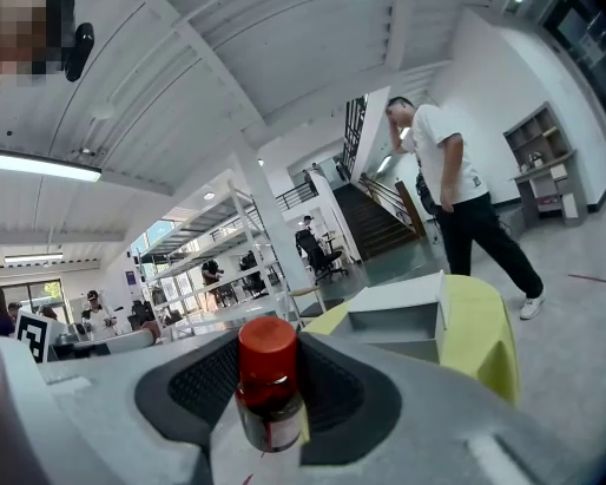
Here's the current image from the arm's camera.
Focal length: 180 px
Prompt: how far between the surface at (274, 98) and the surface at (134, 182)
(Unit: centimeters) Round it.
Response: Approx. 223 cm

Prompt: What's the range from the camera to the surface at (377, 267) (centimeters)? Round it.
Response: Approx. 278 cm

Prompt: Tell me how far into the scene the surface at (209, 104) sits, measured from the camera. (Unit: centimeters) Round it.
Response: Approx. 150 cm

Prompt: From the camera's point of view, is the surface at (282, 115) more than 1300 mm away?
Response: Yes

